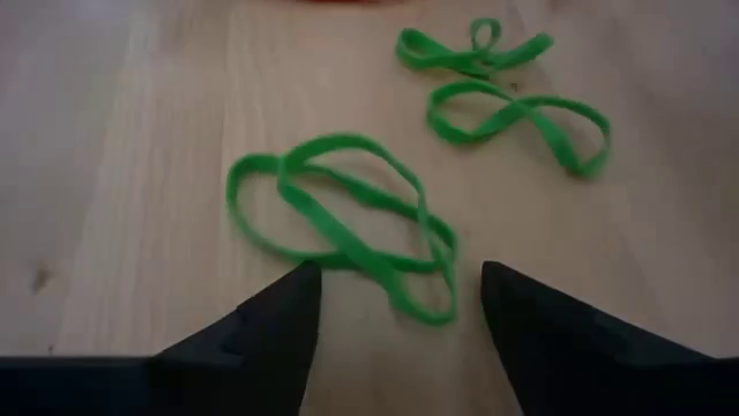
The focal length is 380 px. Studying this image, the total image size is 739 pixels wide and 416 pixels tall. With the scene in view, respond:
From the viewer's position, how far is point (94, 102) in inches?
5.64

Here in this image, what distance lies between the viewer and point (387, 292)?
110 mm

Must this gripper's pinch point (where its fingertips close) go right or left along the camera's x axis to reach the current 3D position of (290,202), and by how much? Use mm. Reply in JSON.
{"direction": "left", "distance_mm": 37}

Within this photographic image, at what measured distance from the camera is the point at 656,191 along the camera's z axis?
0.413 ft

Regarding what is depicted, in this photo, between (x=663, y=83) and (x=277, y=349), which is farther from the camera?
(x=663, y=83)

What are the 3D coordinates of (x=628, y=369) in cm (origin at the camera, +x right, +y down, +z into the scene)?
(3.8, 2.3, 5.4)

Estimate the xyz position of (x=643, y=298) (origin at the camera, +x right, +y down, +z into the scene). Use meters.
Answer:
(0.080, 0.026, 0.109)

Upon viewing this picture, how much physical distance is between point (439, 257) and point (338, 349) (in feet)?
0.13

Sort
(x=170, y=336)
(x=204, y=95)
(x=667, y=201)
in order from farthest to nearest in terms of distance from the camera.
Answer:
(x=204, y=95) > (x=667, y=201) > (x=170, y=336)

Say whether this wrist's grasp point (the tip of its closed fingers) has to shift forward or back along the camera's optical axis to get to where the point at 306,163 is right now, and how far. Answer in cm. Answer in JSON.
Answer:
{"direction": "forward", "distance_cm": 1.9}

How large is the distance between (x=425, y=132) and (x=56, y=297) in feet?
0.42

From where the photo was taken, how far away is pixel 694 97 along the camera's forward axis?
14.5 centimetres

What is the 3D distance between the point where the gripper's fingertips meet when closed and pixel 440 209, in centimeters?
2.6

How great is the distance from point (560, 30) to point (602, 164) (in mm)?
71

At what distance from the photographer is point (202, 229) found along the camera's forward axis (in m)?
0.12

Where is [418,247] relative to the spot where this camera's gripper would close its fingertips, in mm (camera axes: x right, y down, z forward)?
(4, -8, 7)

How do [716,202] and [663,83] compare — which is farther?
[663,83]

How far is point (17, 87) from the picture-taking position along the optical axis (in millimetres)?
147

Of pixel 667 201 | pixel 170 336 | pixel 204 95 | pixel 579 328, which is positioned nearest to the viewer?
pixel 579 328

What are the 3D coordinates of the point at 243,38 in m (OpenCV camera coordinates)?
(-0.055, -0.074, 0.159)

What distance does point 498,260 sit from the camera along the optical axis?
0.12 m

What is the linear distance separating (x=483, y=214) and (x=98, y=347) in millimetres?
119

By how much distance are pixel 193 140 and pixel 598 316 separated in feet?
0.44

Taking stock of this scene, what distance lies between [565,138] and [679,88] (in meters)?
0.07

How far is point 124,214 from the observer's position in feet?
0.40

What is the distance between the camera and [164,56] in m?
0.15

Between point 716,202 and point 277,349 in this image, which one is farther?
point 716,202
